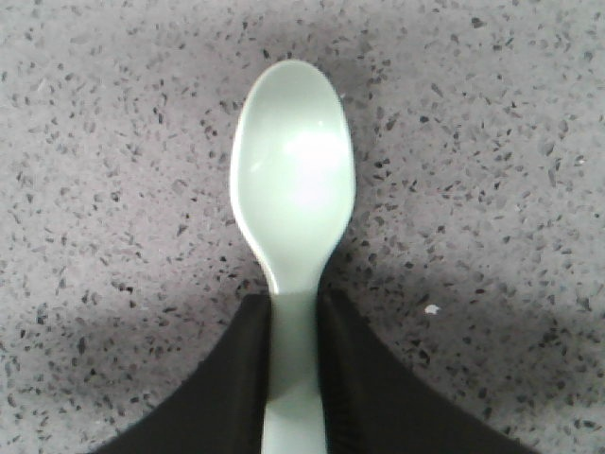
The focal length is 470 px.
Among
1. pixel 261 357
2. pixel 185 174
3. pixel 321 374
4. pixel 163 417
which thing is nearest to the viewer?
pixel 163 417

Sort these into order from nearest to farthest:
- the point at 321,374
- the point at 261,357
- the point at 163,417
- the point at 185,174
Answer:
the point at 163,417, the point at 261,357, the point at 321,374, the point at 185,174

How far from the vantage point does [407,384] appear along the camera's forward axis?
0.077 m

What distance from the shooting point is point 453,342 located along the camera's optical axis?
12.8 cm

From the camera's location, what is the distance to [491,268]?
12.8 cm

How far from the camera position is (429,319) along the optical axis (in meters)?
0.128

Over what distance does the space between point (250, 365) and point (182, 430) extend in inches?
0.84

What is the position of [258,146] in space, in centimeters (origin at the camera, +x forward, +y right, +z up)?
(12.2, -0.9, 1.6)

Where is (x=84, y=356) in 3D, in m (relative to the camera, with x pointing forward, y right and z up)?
(0.131, -0.058, -0.041)

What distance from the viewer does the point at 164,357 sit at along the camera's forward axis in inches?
5.11

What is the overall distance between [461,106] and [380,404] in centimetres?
9.0

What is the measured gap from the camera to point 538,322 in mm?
127

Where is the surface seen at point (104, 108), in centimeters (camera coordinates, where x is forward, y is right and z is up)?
(13.4, -5.4, 2.8)

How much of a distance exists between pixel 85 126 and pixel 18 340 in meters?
0.063

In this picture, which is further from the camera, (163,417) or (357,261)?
(357,261)

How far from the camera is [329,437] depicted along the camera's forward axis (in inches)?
4.10

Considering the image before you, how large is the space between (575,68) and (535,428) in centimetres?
9.9

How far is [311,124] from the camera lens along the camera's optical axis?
0.122 meters

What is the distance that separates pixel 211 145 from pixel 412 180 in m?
0.057

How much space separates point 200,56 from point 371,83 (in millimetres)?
49

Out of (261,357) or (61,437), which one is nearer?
(261,357)

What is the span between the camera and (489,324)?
0.128 meters

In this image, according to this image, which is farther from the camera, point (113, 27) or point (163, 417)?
point (113, 27)
